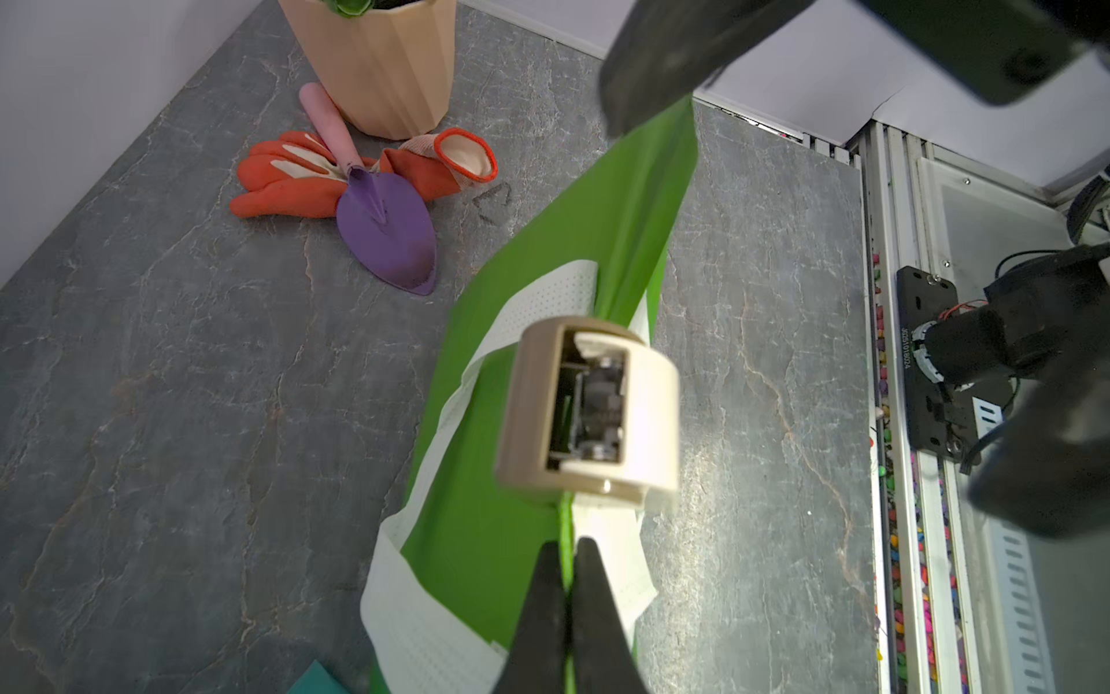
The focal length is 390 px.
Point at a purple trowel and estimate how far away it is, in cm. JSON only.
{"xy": [383, 218], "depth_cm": 31.9}
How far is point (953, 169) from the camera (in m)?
0.53
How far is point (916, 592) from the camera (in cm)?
33.6
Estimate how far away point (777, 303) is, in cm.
40.2
